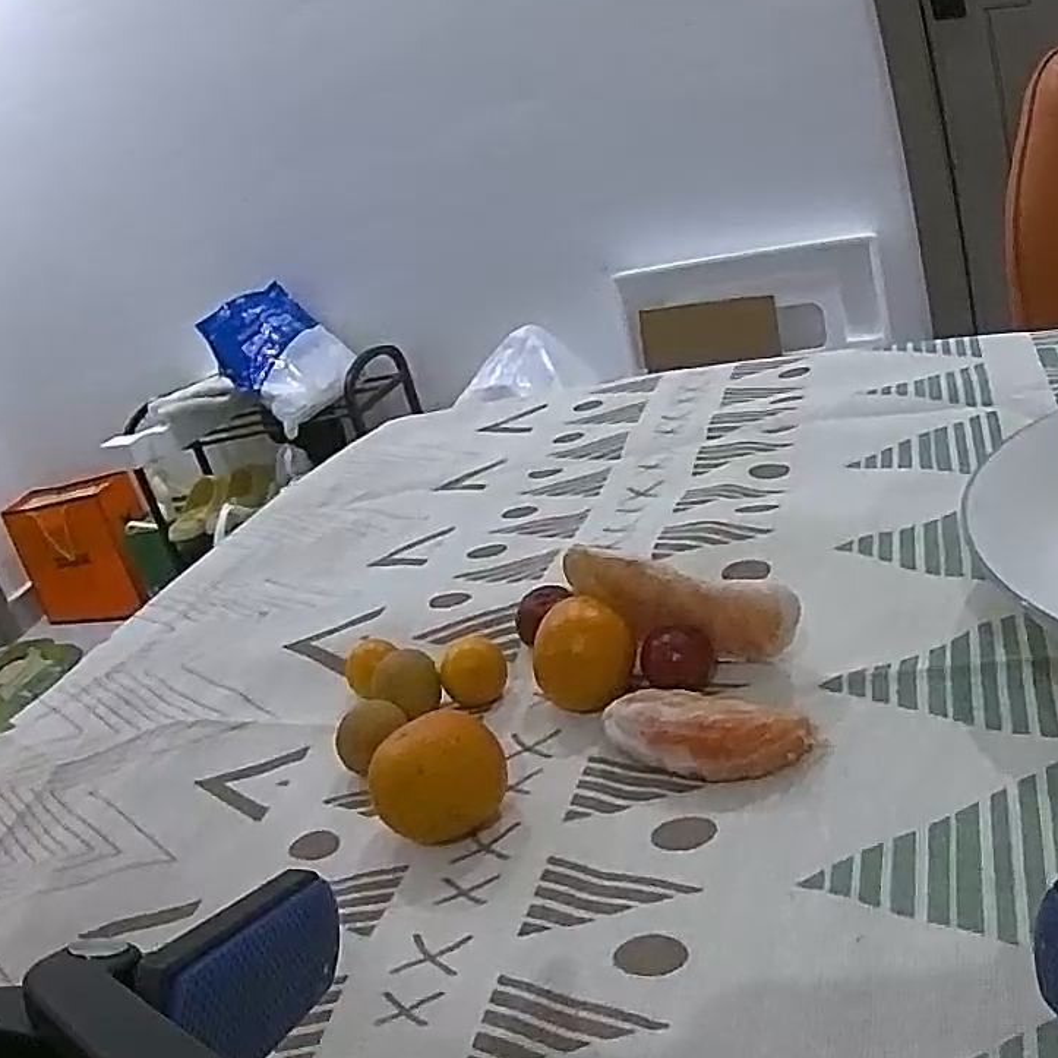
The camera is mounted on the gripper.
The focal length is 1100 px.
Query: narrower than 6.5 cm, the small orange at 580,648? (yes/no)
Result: yes
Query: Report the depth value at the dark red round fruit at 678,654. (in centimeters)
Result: 36.0 cm
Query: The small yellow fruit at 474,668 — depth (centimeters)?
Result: 38.6 cm
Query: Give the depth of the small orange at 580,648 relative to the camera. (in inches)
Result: 14.2 in
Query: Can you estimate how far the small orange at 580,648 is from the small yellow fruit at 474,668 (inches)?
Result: 1.9 in
